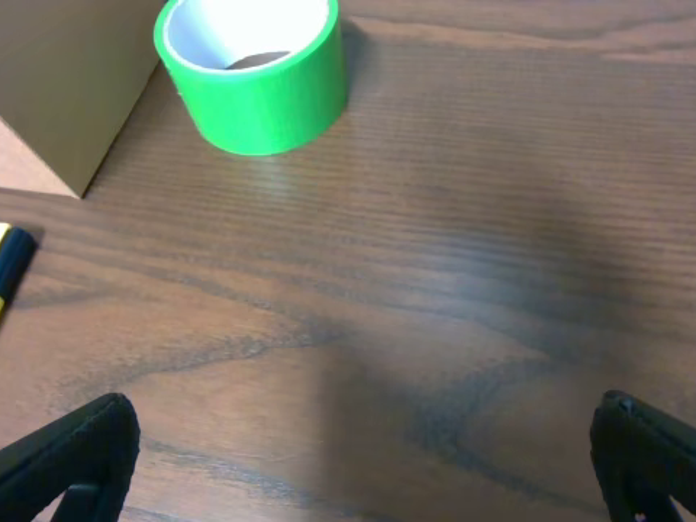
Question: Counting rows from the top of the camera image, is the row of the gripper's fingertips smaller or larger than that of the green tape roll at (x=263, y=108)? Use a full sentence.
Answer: The row number is larger for the gripper's fingertips.

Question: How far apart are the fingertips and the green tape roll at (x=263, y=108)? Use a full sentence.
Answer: Measured from the fingertips, the green tape roll at (x=263, y=108) is 16.5 centimetres away.

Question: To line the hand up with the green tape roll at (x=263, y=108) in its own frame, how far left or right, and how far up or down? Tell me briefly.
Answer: Move the gripper 4.5 centimetres left and 4.5 centimetres up.

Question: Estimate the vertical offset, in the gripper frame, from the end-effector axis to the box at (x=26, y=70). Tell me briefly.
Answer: Move 6.2 centimetres up.

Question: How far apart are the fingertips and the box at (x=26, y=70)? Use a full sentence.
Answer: Measured from the fingertips, the box at (x=26, y=70) is 20.3 centimetres away.

